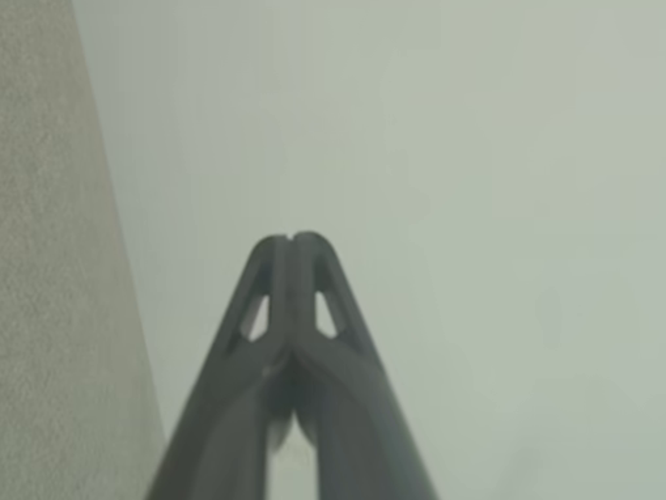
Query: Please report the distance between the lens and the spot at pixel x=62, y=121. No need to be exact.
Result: Maybe 334 mm.
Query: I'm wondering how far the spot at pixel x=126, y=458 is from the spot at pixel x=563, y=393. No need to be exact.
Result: Around 646 mm, point to point.
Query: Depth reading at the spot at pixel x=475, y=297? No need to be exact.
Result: Estimated at 783 mm.
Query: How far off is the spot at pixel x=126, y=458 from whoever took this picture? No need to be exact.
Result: The depth is 435 mm.
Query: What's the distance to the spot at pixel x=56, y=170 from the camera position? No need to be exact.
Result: Depth: 327 mm.
